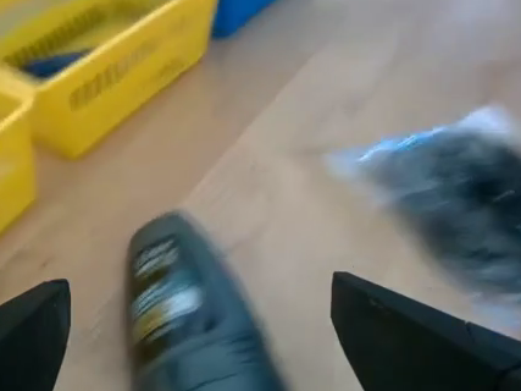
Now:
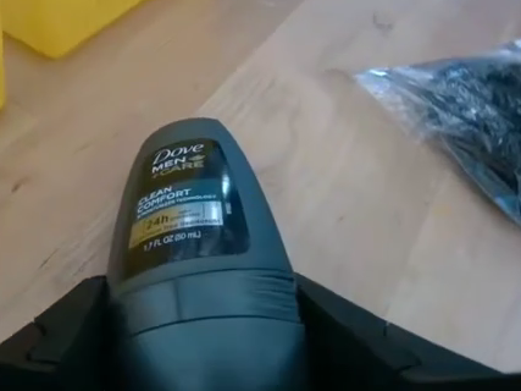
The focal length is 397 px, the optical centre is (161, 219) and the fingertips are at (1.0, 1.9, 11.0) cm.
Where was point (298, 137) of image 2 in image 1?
[272, 213]
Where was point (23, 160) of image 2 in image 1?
[49, 243]
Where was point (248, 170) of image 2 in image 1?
[210, 258]
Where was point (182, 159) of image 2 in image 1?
[161, 257]
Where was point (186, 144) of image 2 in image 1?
[163, 242]
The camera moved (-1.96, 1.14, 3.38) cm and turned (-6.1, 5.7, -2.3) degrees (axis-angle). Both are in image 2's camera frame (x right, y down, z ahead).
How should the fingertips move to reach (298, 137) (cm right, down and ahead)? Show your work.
Same point in image 1: (272, 213)
Lens distortion: small
Corrected for the turn = (272, 213) rotated by (6.1, -5.7, 2.3) degrees = (232, 175)
Parallax in x = 232 − 298 = -66 px
Pixels from centre = 232 − 161 = 71 px
Depth = (focal length × move right − pixels from centre × move ahead) ÷ parallax = (397 × (-1.96) − 71 × 3.38) ÷ (-66) = (-778.12 − 239.98) ÷ (-66) = -1018.1 ÷ (-66) = 15.4 cm
Right of the camera = (x − centre x) × depth ÷ focal length = (298 − 161) × 15.4 ÷ 397 = 5.3 cm
Down from the camera = (y − centre y) × depth ÷ focal length = (137 − 219) × 15.4 ÷ 397 = -3.2 cm
Offset = (right, down, depth) − fingertips = (5.3, -3.2, 15.4) − (1.0, 1.9, 11.0) = (4.3, -5.1, 4.4) cm
Would closing now pinch that exact spot? no
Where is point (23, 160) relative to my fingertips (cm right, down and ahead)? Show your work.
Same point in image 1: (49, 243)
Lens distortion: small
Corrected for the turn = (49, 243) rotated by (6.1, -5.7, 2.3) degrees = (5, 195)
Parallax in y = 195 − 160 = 35 px
Pixels from centre = 195 − 219 = -24 px
Depth = (focal length × move down − pixels from centre × move ahead) ÷ parallax = (397 × 1.14 − (-24) × 3.38) ÷ 35 = (452.58 − (-81.12)) ÷ 35 = 533.7 ÷ 35 = 15.2 cm
Right of the camera = (x − centre x) × depth ÷ focal length = (23 − 161) × 15.2 ÷ 397 = -5.3 cm
Down from the camera = (y − centre y) × depth ÷ focal length = (160 − 219) × 15.2 ÷ 397 = -2.3 cm
Offset = (right, down, depth) − fingertips = (-5.3, -2.3, 15.2) − (1.0, 1.9, 11.0) = (-6.3, -4.2, 4.2) cm
Would closing now pinch that exact spot? no
